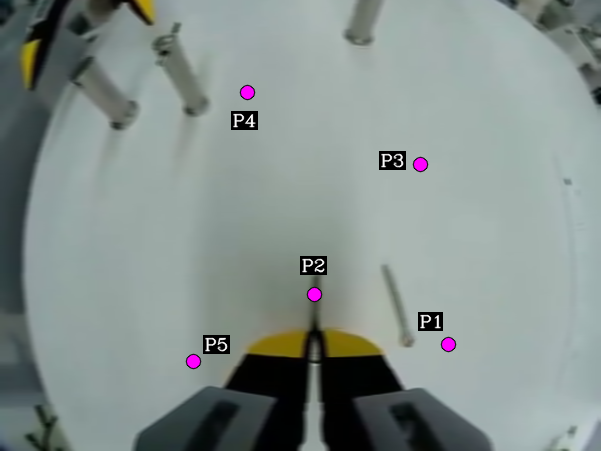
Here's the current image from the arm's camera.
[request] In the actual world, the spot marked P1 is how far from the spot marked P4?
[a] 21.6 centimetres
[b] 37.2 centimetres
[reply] [a] 21.6 centimetres
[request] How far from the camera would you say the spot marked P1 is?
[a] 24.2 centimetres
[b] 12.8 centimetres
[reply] [b] 12.8 centimetres
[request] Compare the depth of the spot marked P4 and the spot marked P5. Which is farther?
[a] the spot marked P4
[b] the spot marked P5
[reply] [a] the spot marked P4
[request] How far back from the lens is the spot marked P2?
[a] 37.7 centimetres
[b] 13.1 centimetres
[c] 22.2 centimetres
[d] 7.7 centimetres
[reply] [b] 13.1 centimetres
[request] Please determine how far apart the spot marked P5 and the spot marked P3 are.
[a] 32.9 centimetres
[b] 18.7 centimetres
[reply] [b] 18.7 centimetres
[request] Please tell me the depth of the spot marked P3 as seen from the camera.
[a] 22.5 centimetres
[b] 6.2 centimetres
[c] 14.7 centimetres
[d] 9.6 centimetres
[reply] [c] 14.7 centimetres
